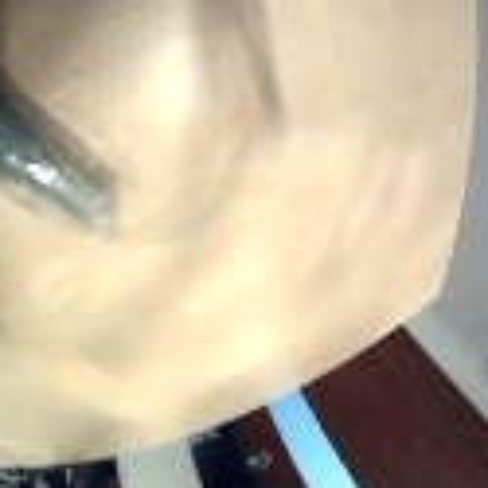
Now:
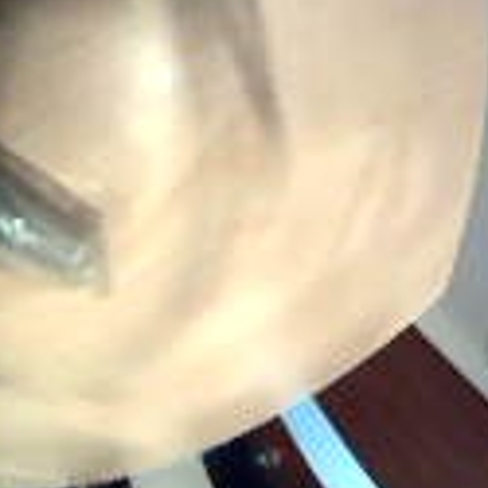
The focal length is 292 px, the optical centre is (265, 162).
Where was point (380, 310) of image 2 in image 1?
[374, 305]
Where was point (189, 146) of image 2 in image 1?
[196, 117]
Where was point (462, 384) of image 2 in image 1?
[460, 398]
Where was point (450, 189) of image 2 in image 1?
[445, 186]
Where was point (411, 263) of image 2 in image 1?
[406, 258]
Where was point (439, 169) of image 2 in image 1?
[432, 164]
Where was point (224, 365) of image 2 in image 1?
[218, 342]
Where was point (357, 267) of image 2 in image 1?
[350, 254]
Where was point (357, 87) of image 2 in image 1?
[349, 77]
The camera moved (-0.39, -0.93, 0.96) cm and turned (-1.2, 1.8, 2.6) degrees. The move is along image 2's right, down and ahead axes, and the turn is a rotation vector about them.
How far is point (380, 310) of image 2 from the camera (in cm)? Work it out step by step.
Match in image 1: (374, 305)
Lens distortion: too large to triangulate
Depth ≈ 18.2 cm
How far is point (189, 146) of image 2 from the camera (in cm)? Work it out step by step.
Match in image 1: (196, 117)
Lens distortion: small
Corrected for the turn = (196, 117) rotated by (1.2, -1.8, -2.6) degrees = (184, 114)
Disparity in y = 114 − 146 = -32 px
Pixels from centre = 114 − 162 = -48 px
Depth = (focal length × move down − pixels from centre × move ahead) ÷ disparity = (292 × (-0.93) − (-48) × 0.96) ÷ (-32) = (-271.56 − (-46.08)) ÷ (-32) = -225.48 ÷ (-32) = 7.0 cm
